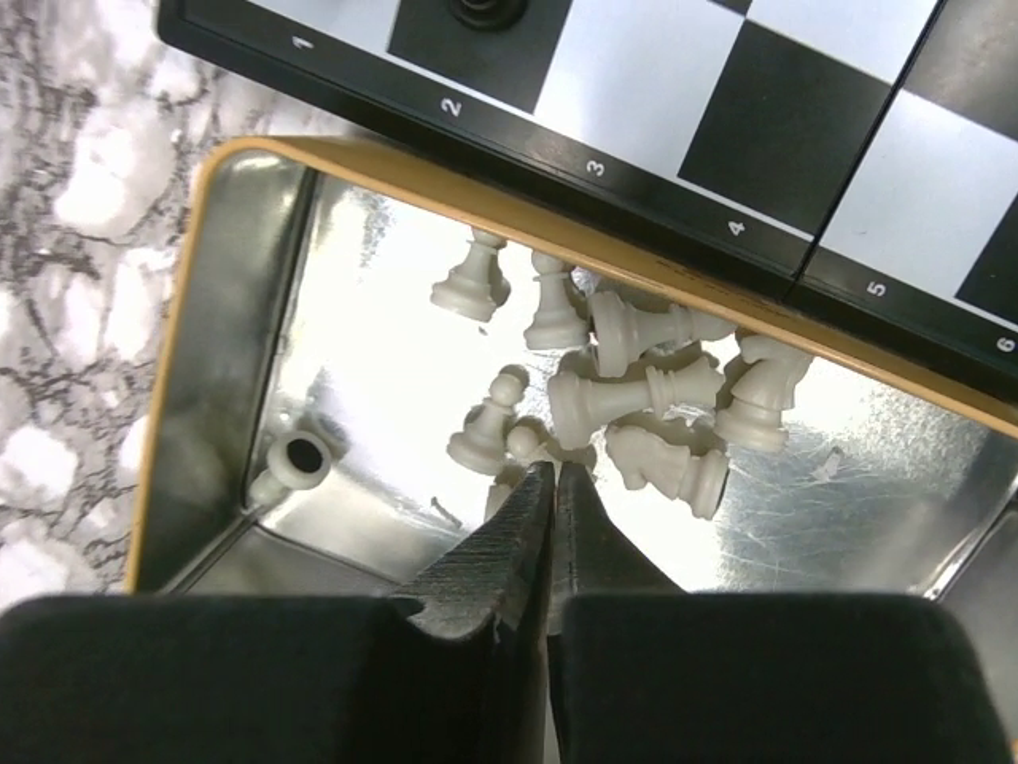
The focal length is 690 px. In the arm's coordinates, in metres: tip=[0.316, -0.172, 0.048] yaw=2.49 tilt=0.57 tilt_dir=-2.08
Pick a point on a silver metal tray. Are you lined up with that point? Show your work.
Silver metal tray: at (905, 502)
Spot straight below the gripper: (571, 434)
Offset right in the picture ≈ 0.085 m
Offset up in the picture ≈ -0.018 m
Picture right, in the arm's axes = (cos(yaw), sin(yaw)) = (cos(2.49), sin(2.49)) = (-0.795, 0.606)
Picture up, in the arm's axes = (-sin(yaw), cos(yaw)) = (-0.606, -0.795)
Move = offset right * picture right + offset up * picture up = 0.085 * (-0.795, 0.606) + (-0.018) * (-0.606, -0.795) = (-0.057, 0.066) m
Goal = tip + move = (0.316, -0.172) + (-0.057, 0.066) = (0.259, -0.106) m
Distance to move = sqrt((-0.057)^2 + 0.066^2) = 0.087 m
Lined up (within 0.02 m)? 0.087 >= 0.02, so no
